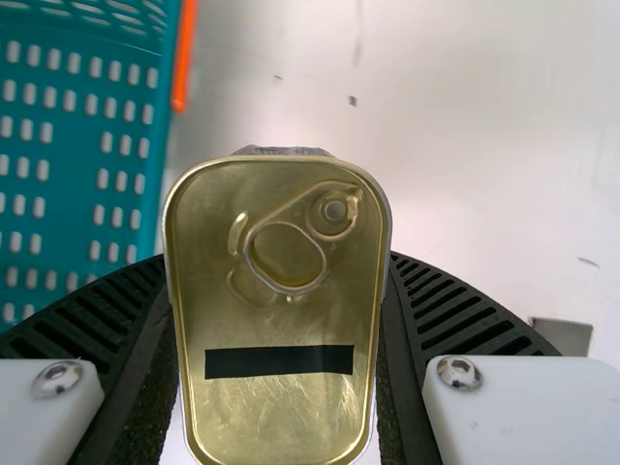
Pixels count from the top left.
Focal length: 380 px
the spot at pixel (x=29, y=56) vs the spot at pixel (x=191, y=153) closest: spot at pixel (x=191, y=153)
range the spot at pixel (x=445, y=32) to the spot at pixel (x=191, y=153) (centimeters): 21.7
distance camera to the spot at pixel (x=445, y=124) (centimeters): 30.1
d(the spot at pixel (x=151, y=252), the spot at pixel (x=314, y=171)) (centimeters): 14.8
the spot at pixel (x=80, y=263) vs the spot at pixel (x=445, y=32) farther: spot at pixel (x=80, y=263)
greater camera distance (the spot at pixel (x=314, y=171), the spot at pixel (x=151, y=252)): spot at pixel (x=151, y=252)
